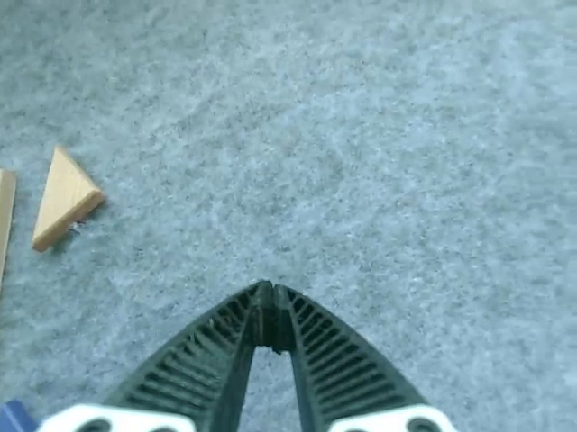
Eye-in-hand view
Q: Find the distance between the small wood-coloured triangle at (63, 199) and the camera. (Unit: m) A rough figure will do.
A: ~0.17 m
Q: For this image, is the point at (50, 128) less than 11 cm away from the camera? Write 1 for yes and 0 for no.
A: 0
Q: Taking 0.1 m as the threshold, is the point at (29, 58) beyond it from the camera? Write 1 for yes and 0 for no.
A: 1
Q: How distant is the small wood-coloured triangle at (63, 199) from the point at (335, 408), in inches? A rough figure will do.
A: ~6 in
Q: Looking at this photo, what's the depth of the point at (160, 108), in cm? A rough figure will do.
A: ~19 cm
